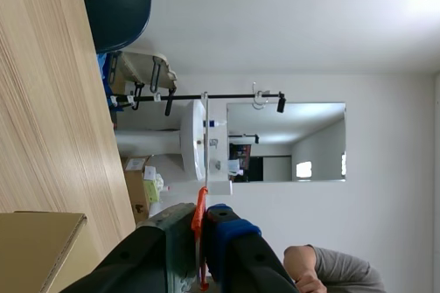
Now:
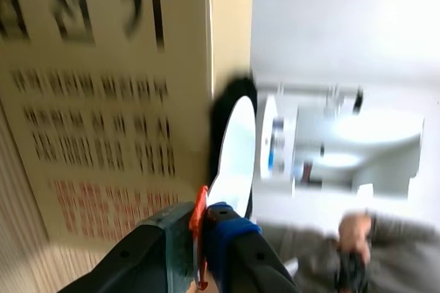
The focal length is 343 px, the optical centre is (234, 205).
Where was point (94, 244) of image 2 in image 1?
out of view
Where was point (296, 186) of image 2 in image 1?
[234, 183]
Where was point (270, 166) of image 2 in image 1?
[206, 165]
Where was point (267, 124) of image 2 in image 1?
[197, 126]
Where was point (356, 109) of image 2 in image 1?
[280, 108]
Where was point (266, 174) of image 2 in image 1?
[202, 174]
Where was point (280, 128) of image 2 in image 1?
[211, 127]
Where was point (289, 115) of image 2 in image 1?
[218, 115]
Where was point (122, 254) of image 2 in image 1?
on the gripper
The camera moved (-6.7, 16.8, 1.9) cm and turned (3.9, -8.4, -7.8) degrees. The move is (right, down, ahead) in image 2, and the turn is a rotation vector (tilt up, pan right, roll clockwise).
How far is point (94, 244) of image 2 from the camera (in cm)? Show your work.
Same point in image 1: out of view, so can't triangulate
Depth ≈ 19.6 cm
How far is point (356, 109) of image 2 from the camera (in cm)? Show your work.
Same point in image 1: (280, 108)
Lens distortion: small
Without the rotation = (280, 108) rotated by (-3.9, 8.4, 7.8) degrees = (343, 141)
Shift in y = 141 − 109 = 32 px
Pixels from centre = 141 − 205 = -64 px
Depth = (focal length × move down − pixels from centre × move ahead) / shift = (343 × 16.8 − (-64) × 1.9) / 32 = (5762.4 − (-121.6)) / 32 = 5884 / 32 = 183.9 cm
